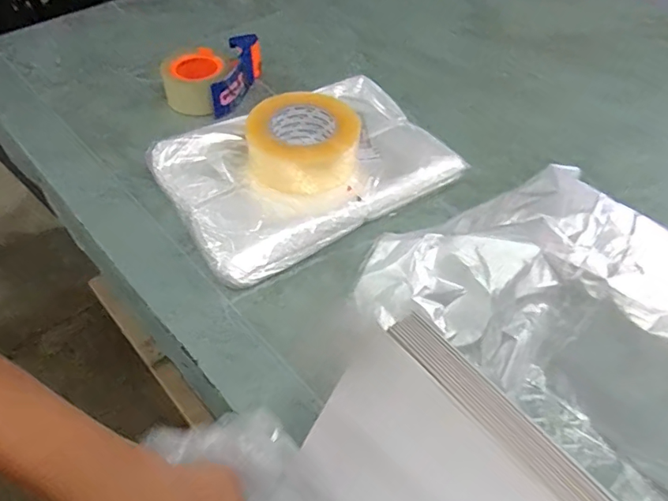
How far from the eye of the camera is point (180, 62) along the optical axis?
0.715 m

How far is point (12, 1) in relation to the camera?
141.4 cm

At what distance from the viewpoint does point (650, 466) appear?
0.419 m

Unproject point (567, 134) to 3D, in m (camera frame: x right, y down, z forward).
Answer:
(0.341, -0.170, 0.731)

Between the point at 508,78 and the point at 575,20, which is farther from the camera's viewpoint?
the point at 575,20

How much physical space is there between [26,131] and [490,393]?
2.406 ft

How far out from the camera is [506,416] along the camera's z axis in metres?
0.274

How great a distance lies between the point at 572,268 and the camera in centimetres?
41.0

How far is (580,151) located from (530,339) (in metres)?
0.380

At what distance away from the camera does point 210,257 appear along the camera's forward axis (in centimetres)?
50.9

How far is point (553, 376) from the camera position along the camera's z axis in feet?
1.521

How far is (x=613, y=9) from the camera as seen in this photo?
40.04 inches

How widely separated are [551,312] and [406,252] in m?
0.142

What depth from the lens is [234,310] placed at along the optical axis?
0.501 metres

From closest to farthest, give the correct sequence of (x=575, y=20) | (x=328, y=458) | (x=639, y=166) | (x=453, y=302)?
(x=328, y=458), (x=453, y=302), (x=639, y=166), (x=575, y=20)

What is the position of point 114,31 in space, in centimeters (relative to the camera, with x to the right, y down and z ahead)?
(-47.2, -46.9, 101.7)

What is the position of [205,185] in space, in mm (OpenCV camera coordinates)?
(-150, -76, 563)

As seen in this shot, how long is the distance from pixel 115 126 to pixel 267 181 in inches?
11.64

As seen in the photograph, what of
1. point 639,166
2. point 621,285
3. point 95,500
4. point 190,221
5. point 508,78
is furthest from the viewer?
point 508,78

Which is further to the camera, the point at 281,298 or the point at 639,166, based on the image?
the point at 639,166

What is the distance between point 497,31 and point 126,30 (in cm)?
76.8

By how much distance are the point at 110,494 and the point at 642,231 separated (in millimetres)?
457

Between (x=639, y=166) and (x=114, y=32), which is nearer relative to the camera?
(x=639, y=166)
